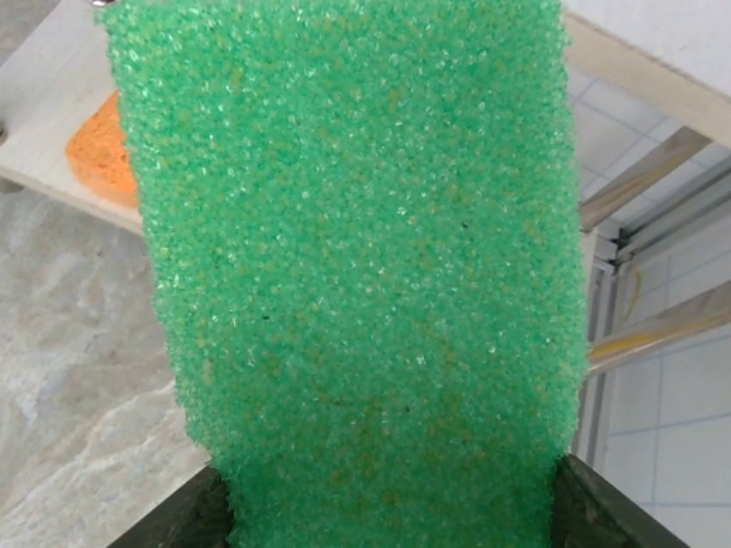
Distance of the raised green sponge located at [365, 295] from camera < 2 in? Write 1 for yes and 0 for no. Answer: 0
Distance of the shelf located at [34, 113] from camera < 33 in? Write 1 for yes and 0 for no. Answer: 1
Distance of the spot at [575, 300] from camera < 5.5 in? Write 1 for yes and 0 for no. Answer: 1
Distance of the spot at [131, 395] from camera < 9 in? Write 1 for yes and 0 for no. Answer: 0
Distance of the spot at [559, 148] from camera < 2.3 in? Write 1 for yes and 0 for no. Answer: 0
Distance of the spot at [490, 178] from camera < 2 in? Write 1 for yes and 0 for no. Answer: 0
